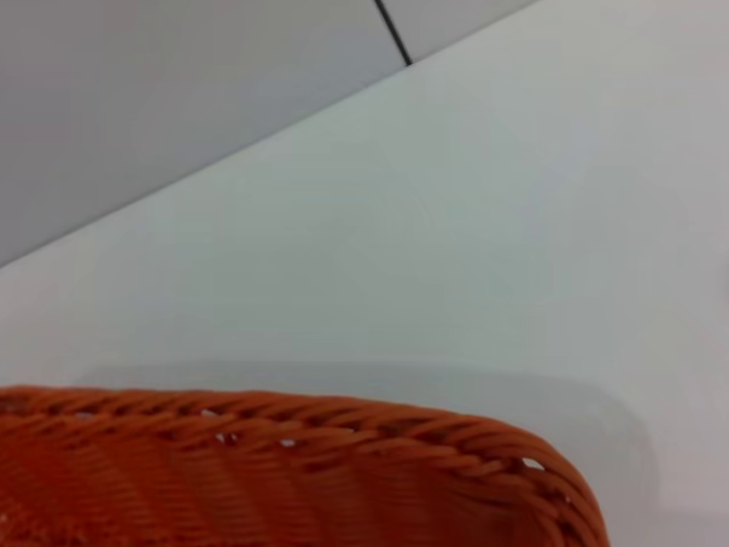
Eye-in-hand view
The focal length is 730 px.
**Question:** Depth to pixel (612, 201), please. I need it in millimeters. No need to be exact.
**Answer:** approximately 305 millimeters

**Question:** How far does the camera sit from pixel (0, 272) (millimeters)? No need to be exact.
**Answer:** approximately 433 millimeters

**Question:** Based on this photo, what's the distance between pixel (0, 272) and pixel (559, 169) (millimeters)? No need to be exact.
**Answer:** approximately 321 millimeters

**Question:** If I drew a straight line from pixel (612, 201) to pixel (156, 329), how long would it be (millimeters)? No need to be exact.
**Answer:** approximately 226 millimeters

**Question:** Can you tell how far pixel (628, 175) is from the camera (millimeters)? No need to be exact.
**Answer:** approximately 307 millimeters

**Question:** which one closer to camera, pixel (156, 329) or pixel (559, 169)?
**Answer:** pixel (559, 169)

